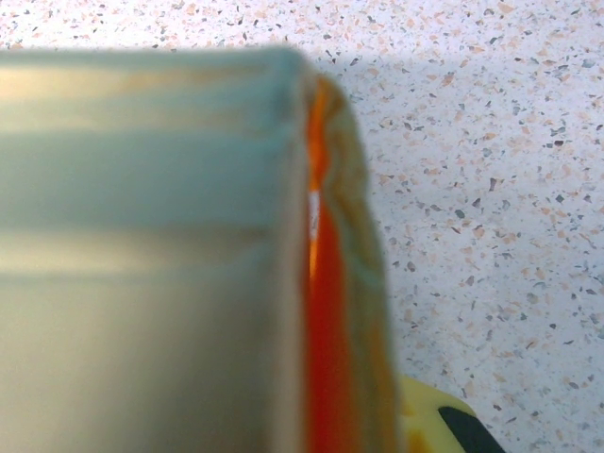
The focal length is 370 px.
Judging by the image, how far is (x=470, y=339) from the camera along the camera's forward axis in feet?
0.374

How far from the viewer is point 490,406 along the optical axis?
0.109 metres

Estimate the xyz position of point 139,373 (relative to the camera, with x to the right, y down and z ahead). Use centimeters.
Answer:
(-4.9, 4.3, 11.0)

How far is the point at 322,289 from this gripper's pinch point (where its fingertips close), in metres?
0.027

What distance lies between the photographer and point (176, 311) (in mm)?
110

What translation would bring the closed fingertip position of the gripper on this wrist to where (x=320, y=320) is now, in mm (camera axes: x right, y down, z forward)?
(4, -8, 17)

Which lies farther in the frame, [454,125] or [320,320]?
[454,125]

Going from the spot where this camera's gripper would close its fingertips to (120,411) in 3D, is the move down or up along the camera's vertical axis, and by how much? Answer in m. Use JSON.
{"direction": "down", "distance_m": 0.019}

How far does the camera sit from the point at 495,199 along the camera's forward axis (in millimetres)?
123

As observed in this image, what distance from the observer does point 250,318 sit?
0.106m

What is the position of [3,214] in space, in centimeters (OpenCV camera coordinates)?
(-10.0, -0.5, 12.1)

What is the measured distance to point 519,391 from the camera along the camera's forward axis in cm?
10.9

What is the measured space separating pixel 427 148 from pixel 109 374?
4.99 inches

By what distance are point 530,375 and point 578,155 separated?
7.5 cm

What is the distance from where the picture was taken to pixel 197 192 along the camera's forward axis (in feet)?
0.395

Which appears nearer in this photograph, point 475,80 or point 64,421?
point 64,421

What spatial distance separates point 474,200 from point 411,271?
3.3 centimetres

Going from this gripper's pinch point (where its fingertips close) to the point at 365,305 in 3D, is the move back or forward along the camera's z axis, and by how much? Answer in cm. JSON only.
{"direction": "forward", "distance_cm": 2.2}

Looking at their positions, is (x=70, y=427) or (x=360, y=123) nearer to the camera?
(x=70, y=427)

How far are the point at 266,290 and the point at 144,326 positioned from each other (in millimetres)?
39

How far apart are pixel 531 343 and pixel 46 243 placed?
0.155 metres

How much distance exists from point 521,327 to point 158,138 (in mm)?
136

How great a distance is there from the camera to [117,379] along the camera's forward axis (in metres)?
0.110

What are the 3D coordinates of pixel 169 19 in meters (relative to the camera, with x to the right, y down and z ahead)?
(-0.056, -0.088, 0.152)

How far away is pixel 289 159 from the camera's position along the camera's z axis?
126mm
